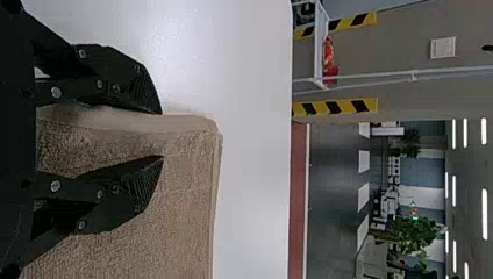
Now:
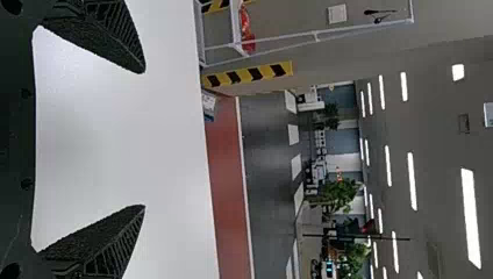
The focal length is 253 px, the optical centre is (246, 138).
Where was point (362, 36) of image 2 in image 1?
[475, 76]
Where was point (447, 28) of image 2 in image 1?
out of view
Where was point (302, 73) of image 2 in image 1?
[389, 111]
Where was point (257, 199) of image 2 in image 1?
[317, 230]
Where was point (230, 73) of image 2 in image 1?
[306, 105]
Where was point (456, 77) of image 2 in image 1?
out of view
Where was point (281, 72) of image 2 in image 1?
[364, 109]
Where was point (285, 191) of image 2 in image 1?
[348, 222]
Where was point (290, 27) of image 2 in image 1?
[379, 60]
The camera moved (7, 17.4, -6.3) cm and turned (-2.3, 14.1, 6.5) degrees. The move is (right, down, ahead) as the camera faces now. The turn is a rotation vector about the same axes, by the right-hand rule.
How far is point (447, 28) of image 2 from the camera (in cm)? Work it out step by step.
Same point in image 1: out of view, so can't triangulate
Depth ~ 163.0 cm
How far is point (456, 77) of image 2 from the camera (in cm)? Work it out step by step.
Same point in image 1: out of view, so can't triangulate
Depth ~ 328.6 cm
